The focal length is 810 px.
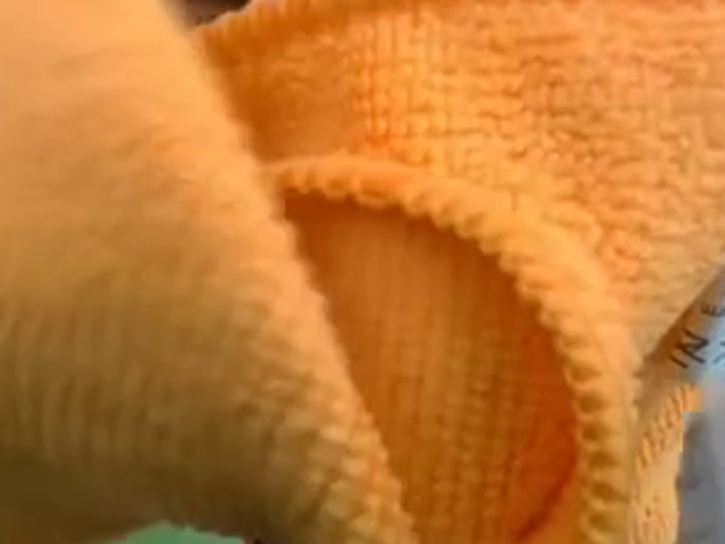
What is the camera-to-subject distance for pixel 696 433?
0.62 meters

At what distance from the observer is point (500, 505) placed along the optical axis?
0.07 metres

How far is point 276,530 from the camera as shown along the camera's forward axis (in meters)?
0.07

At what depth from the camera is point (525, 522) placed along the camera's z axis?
0.07m

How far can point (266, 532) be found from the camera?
0.234ft

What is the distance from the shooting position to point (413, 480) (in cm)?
7.6

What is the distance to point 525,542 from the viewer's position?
74 mm

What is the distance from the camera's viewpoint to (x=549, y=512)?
0.07 metres

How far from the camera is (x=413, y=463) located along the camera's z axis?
76 mm
